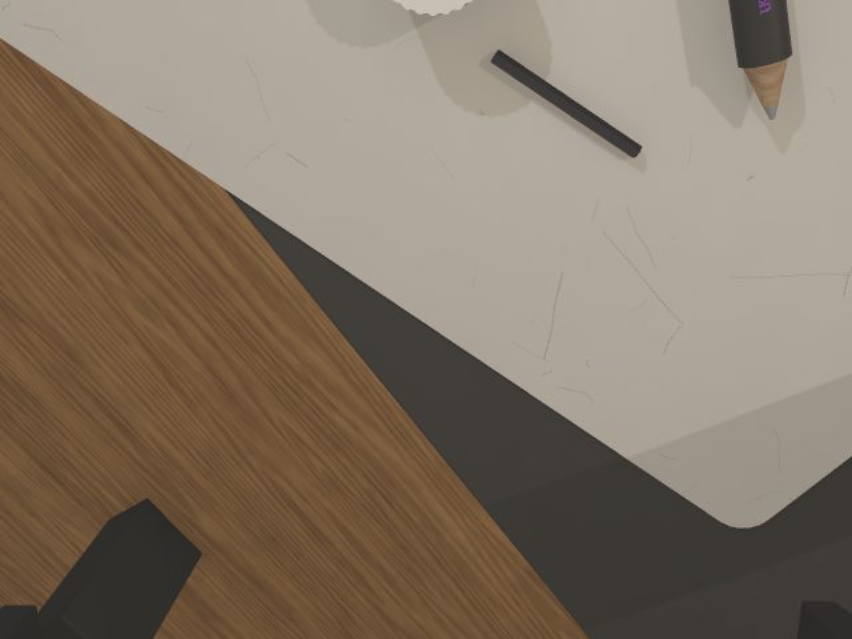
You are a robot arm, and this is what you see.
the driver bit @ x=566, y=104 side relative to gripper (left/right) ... Right
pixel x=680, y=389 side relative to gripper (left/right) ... Right
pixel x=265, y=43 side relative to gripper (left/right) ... Left
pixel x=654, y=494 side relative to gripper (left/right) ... Right
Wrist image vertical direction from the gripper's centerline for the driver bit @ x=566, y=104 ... Up
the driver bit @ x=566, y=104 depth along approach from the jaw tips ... 204 mm
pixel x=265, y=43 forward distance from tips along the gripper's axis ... 225 mm
